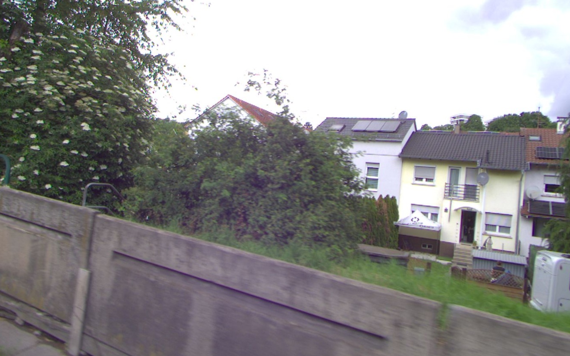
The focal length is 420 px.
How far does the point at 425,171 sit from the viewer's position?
31.5 m

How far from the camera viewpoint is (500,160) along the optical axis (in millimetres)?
28827

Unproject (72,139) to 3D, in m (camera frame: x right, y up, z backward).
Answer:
(-4.39, 0.76, -8.43)

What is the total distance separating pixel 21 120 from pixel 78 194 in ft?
5.92

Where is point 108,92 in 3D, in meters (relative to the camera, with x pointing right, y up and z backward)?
(-3.67, 1.72, -8.55)

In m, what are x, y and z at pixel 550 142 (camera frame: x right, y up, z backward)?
(18.18, 2.39, -30.35)

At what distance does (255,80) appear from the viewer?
717cm

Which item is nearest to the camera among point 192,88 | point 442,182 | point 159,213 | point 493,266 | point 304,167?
point 304,167

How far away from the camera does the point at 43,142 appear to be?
8.30 meters

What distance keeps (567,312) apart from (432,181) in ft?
64.4

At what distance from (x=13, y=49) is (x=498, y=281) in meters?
16.5

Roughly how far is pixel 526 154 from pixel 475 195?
13.1ft

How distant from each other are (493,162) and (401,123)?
799 cm

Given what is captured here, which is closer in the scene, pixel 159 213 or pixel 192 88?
pixel 159 213

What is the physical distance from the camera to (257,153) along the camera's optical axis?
7192 mm

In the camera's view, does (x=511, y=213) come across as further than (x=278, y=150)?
Yes

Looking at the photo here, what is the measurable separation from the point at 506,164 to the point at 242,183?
26.3 m

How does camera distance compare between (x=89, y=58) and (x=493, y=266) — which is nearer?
(x=89, y=58)

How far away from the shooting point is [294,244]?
5750 millimetres

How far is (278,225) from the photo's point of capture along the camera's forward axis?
19.5ft

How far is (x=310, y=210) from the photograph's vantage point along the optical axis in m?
6.30

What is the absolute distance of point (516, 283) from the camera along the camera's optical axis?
51.5 ft

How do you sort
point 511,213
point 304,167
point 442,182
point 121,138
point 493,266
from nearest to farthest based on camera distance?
point 304,167 < point 121,138 < point 493,266 < point 511,213 < point 442,182
